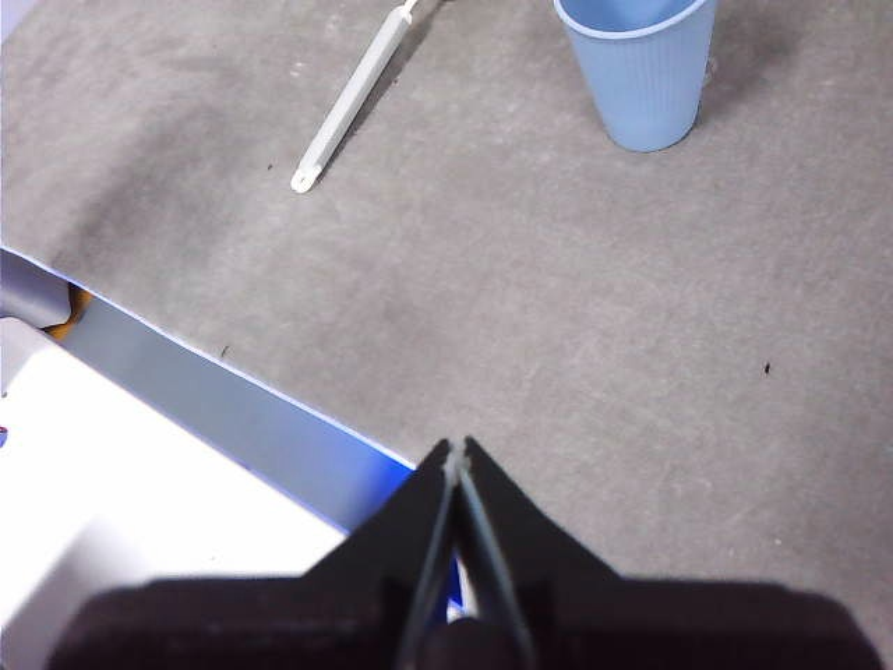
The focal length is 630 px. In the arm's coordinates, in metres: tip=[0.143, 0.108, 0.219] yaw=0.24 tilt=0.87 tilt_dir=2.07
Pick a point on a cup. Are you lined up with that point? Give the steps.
Cup: at (639, 49)
Spot straight below the gripper: (577, 568)
Offset right in the picture: about 0.061 m
Offset up in the picture: about 0.227 m
Picture right, in the arm's axes = (cos(yaw), sin(yaw)) = (cos(0.24), sin(0.24)) = (0.971, 0.238)
Picture up, in the arm's axes = (-sin(yaw), cos(yaw)) = (-0.238, 0.971)
Move = offset right * picture right + offset up * picture up = 0.061 * (0.971, 0.238) + 0.227 * (-0.238, 0.971) = (0.005, 0.235) m
Goal = tip + move = (0.143, 0.108) + (0.005, 0.235) = (0.148, 0.343) m
Distance to move = sqrt(0.005^2 + 0.235^2) = 0.235 m
Lined up (within 0.02 m)? 0.235 >= 0.02, so no
